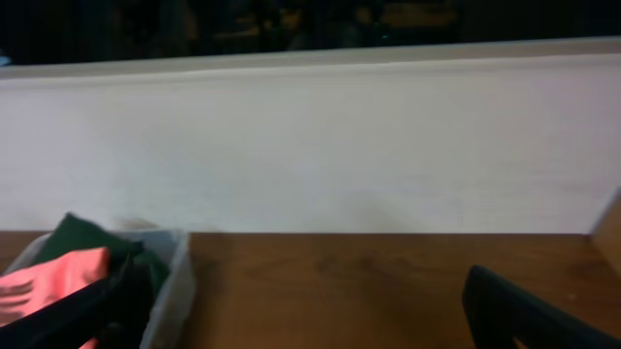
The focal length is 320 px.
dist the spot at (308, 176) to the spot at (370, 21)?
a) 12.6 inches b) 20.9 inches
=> a
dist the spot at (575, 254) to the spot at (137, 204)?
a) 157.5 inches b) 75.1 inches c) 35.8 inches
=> c
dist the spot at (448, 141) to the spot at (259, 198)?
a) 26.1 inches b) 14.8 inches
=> b
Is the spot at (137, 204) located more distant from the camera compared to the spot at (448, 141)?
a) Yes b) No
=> a
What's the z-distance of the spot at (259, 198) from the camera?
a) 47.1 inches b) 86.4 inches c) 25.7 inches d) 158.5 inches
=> c
